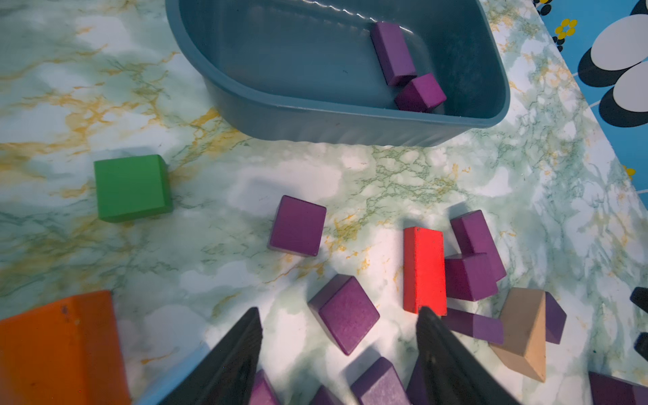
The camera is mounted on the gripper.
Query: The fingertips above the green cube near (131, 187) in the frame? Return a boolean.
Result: False
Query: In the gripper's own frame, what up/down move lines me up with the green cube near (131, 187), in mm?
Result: 33 up
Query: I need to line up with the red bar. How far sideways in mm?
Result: 70 to the right
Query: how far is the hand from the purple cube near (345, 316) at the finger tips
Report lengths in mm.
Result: 44
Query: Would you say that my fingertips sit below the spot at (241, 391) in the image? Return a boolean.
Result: False
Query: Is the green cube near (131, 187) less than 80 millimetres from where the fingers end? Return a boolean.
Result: False
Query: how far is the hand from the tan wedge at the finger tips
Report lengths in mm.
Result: 184
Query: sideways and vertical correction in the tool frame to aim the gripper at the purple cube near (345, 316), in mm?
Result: 6 to the right; 35 down
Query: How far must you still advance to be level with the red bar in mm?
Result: 70
